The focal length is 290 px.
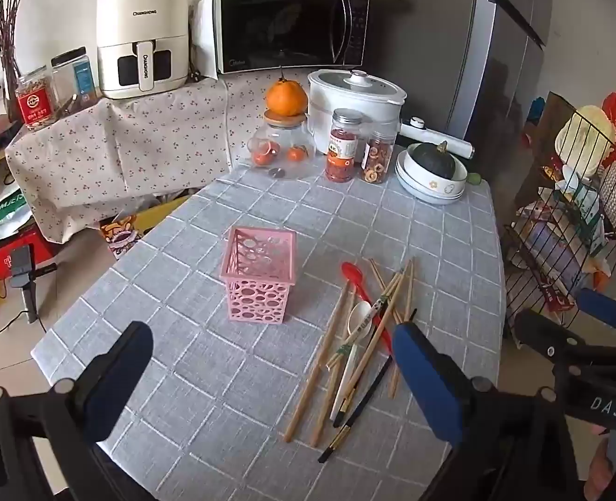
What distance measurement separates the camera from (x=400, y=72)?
79.6cm

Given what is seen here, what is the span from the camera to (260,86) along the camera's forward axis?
0.66 meters

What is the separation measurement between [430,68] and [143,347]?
978mm

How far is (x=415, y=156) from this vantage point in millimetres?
549

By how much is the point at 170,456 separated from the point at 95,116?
665 mm

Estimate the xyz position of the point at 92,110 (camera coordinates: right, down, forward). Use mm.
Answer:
(-471, -316, 447)

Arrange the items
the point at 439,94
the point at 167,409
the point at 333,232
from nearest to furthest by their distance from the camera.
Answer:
1. the point at 167,409
2. the point at 333,232
3. the point at 439,94

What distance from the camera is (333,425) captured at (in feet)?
0.90

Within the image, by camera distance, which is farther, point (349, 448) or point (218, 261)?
point (218, 261)

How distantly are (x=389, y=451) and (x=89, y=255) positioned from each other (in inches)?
34.29

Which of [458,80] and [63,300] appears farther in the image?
[458,80]

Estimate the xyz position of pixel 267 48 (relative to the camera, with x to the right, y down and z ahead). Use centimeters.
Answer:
(-8.2, -48.8, 56.3)

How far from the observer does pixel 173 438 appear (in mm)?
237

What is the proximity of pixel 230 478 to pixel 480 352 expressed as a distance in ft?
1.22

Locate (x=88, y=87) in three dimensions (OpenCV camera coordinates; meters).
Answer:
(-0.489, -0.377, 0.427)

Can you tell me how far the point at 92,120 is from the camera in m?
0.46

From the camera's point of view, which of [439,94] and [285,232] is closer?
[285,232]

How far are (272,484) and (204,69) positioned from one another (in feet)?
2.67

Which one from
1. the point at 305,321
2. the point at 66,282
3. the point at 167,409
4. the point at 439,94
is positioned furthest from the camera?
the point at 439,94

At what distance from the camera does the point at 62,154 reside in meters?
0.45

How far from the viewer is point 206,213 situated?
47.7 centimetres

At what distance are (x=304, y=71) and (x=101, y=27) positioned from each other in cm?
55.3

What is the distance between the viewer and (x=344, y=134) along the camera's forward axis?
0.51 m
